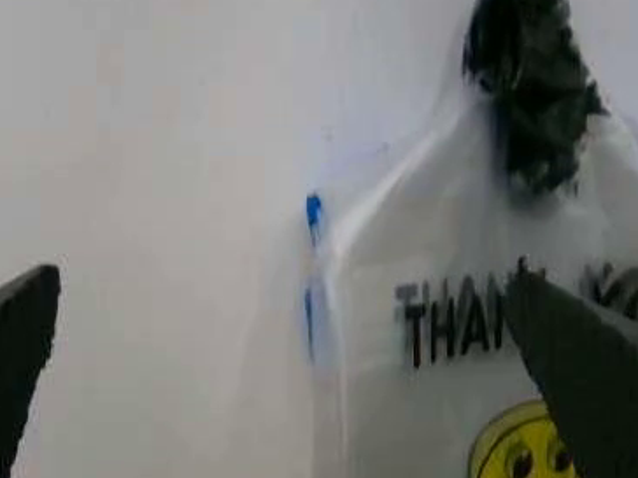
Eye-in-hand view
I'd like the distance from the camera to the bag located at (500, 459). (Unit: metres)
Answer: 0.396 m
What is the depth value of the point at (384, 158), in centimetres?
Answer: 41.3 cm
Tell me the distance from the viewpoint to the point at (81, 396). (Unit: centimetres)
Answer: 36.8 cm
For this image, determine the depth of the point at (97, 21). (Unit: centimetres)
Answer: 35.6 cm
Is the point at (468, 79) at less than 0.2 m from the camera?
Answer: no
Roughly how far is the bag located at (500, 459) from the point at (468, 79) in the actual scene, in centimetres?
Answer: 19.1 cm
